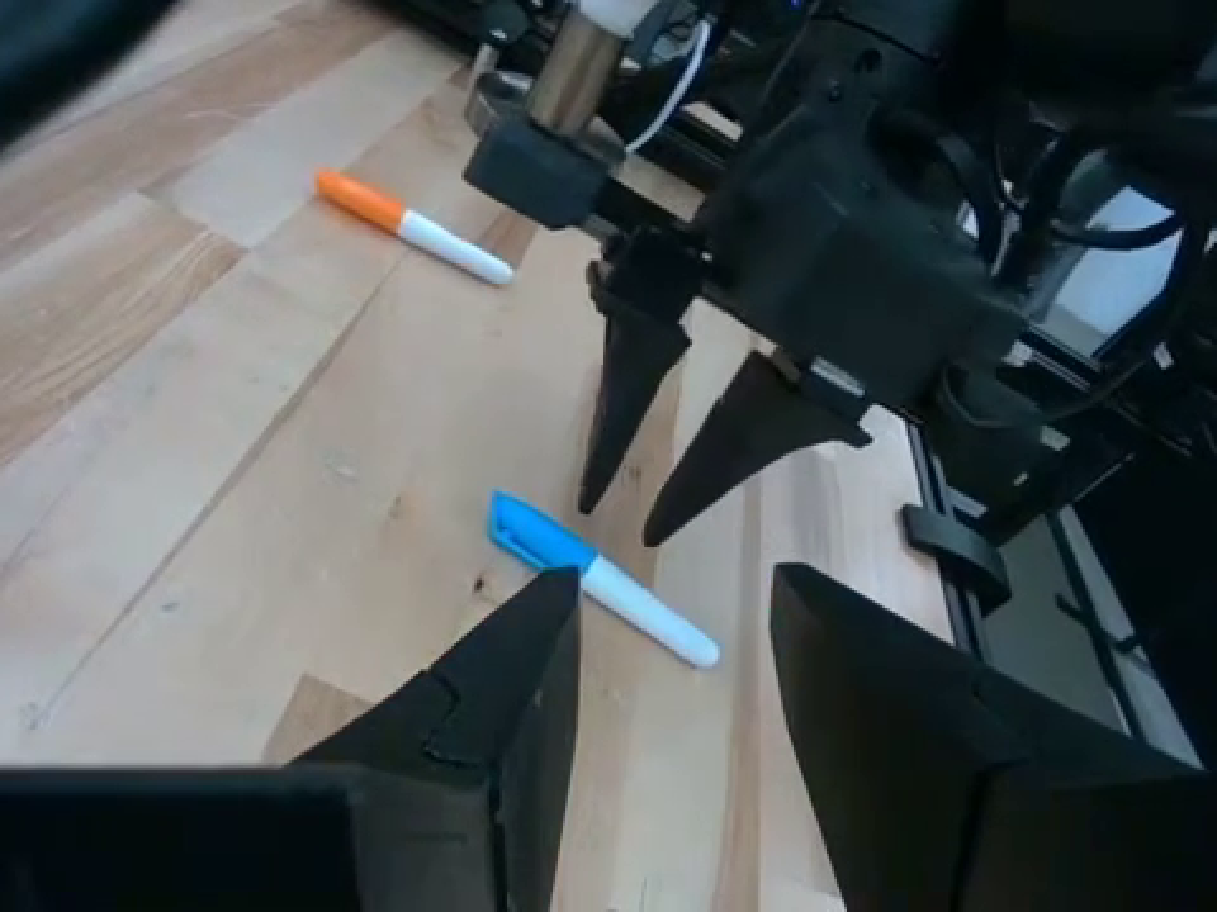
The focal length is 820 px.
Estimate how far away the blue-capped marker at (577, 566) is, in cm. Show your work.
Actual size: about 8.7 cm
Opposite edges: (490, 508), (716, 658)
Size in the image = sqrt((716 - 490)^2 + (658 - 508)^2) = 271 px
Distance = focal length * actual size / size in the image = 820 * 8.7 / 271 = 26.3 cm
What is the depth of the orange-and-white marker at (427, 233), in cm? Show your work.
Actual size: about 8.8 cm
Opposite edges: (318, 177), (510, 275)
Size in the image = sqrt((510 - 318)^2 + (275 - 177)^2) = 216 px
Distance = focal length * actual size / size in the image = 820 * 8.8 / 216 = 33.4 cm
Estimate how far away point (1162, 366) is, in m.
0.619
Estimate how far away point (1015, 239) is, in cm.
22.1
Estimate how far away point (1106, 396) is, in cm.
61.9
